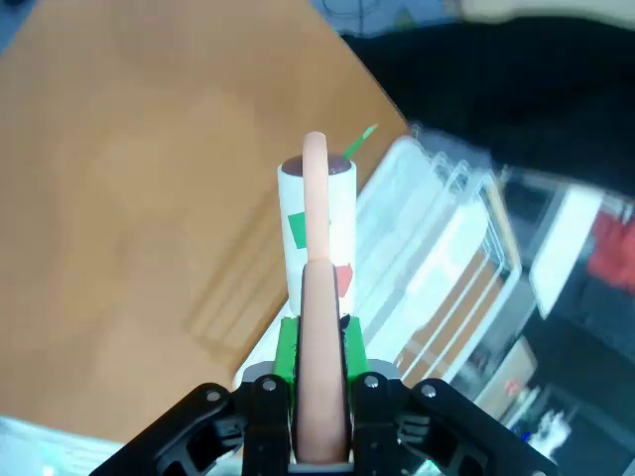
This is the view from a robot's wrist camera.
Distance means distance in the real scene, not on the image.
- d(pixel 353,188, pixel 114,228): 244 millimetres
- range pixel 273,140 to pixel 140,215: 159 millimetres
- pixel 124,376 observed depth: 373 millimetres
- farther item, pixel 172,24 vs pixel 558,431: pixel 558,431
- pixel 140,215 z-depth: 322 millimetres
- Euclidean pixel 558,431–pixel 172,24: 4944 millimetres
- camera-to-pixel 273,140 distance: 373 millimetres
